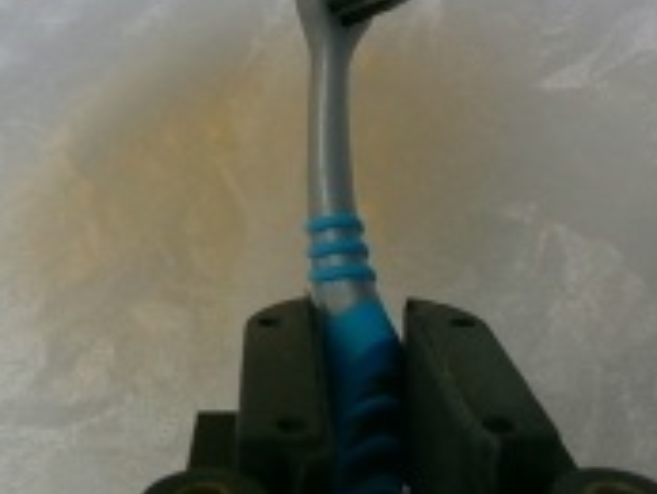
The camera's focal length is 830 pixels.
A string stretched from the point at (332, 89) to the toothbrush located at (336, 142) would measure 0.3 inches.
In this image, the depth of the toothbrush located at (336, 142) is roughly 4.4 inches.
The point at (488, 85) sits 7.1 inches from the camera.
